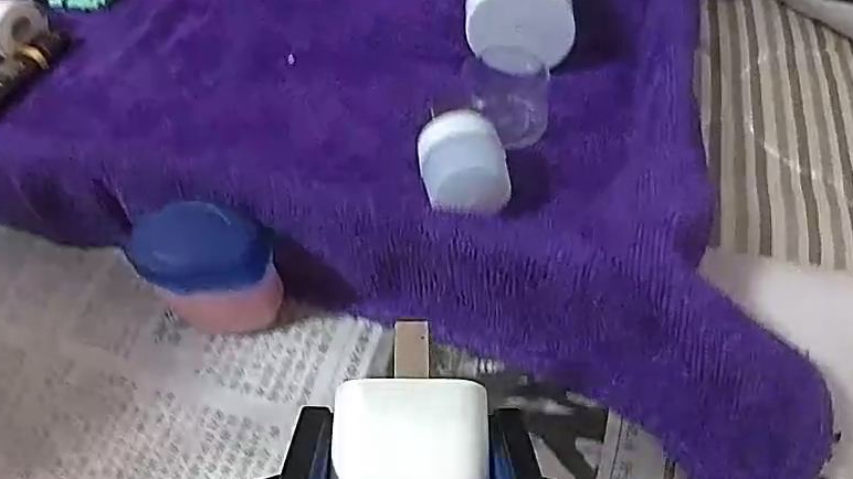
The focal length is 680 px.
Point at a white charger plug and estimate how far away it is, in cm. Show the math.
Location: (411, 433)
Edges: (332, 448), (487, 448)
Size in pixels = 487 − 332 = 155 px
Physical size ≈ 2.6 cm
Distance = focal length × physical size ÷ size in pixels = 680 × 2.6 ÷ 155 = 11.4 cm
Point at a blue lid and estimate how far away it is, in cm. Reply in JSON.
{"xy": [185, 248], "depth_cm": 15.6}
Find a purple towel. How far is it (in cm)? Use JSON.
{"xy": [283, 50], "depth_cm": 24.7}
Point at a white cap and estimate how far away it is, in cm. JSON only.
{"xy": [516, 10], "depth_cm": 20.4}
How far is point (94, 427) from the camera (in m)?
0.17
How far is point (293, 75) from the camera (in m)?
0.24
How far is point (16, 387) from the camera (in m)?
0.17
